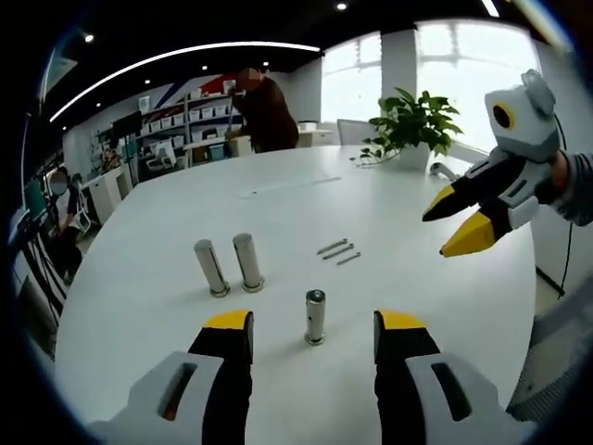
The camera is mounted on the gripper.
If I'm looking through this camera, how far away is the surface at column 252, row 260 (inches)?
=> 7 inches
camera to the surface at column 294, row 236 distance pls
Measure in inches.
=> 12 inches
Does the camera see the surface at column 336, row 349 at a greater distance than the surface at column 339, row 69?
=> no
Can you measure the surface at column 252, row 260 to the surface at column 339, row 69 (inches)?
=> 169 inches
